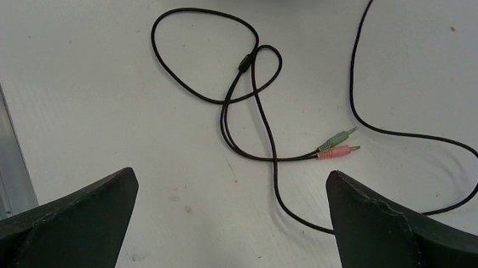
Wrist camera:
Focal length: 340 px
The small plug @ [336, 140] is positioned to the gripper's right.
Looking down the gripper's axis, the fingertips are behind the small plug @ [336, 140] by 12.1 cm.
